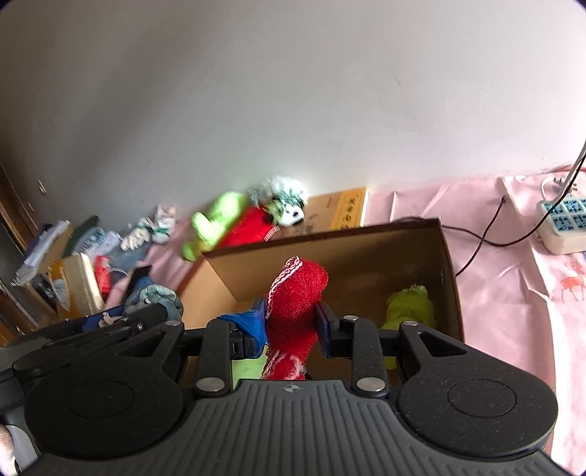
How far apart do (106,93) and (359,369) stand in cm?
87.7

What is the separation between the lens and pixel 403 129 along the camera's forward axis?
44.7cm

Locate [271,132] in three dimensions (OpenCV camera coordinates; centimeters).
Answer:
(-4.5, -21.8, 53.6)

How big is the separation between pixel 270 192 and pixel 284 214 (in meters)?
0.059

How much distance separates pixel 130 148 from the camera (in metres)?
0.675

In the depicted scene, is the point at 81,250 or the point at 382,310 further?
the point at 81,250

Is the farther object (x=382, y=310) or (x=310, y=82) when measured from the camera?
(x=310, y=82)

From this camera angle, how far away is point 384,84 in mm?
406

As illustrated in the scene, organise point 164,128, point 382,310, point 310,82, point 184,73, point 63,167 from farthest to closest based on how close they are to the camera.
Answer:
1. point 63,167
2. point 164,128
3. point 184,73
4. point 310,82
5. point 382,310

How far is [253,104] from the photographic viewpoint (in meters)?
0.505

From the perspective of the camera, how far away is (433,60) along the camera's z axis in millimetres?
345

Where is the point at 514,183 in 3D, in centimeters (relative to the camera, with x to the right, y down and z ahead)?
(42.6, -10.6, 38.8)

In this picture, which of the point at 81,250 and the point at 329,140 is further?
the point at 81,250

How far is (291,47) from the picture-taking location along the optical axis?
1.337 ft

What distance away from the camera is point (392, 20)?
32.4cm

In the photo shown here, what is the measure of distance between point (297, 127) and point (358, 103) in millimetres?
131

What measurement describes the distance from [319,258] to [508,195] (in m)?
0.369

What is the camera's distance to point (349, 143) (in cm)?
50.1

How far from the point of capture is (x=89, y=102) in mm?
603

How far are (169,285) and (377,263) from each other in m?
0.452

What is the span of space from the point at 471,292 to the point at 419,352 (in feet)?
0.957

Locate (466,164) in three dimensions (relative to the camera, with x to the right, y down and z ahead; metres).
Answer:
(0.336, -0.143, 0.440)

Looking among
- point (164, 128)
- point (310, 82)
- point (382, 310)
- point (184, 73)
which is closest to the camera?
point (382, 310)
